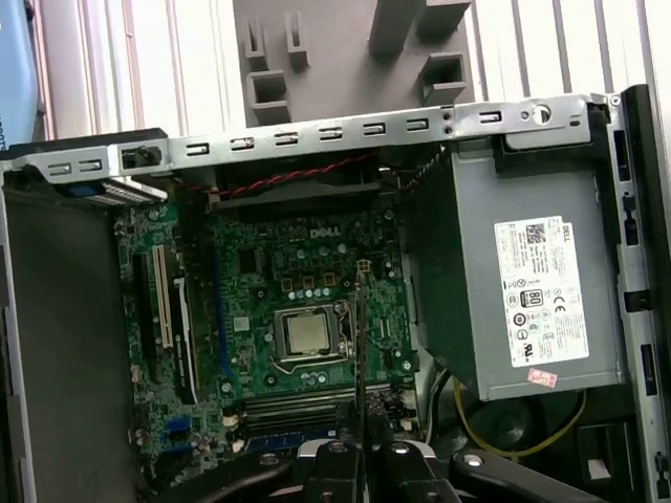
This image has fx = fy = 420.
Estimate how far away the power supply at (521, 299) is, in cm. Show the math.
Physical size ≈ 13.5 cm
Endpoints: (502, 138), (533, 393)
Size in pixels = sqrt((533 - 502)^2 + (393 - 138)^2) = 257 px
Depth = focal length * physical size / size in pixels = 420 * 13.5 / 257 = 22.1 cm
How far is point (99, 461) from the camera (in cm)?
29.5
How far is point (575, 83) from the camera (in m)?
0.380
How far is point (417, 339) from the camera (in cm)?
37.1
